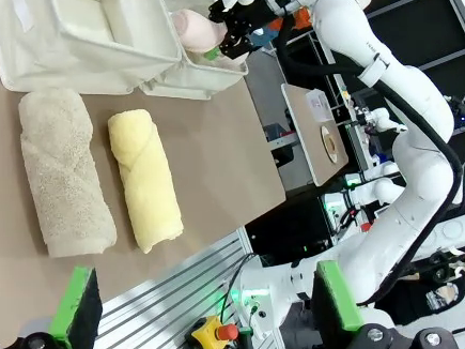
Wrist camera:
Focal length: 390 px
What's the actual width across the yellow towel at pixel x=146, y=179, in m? I'd put it at 0.076m.
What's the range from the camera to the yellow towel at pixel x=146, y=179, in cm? The camera is 58.0cm from the yellow towel at pixel x=146, y=179.
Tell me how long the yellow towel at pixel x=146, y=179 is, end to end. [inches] Probably 8.1in.
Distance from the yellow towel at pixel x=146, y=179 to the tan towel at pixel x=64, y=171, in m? Somewhere around 0.170m.
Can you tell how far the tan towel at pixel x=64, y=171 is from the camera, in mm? I'd say 428mm.
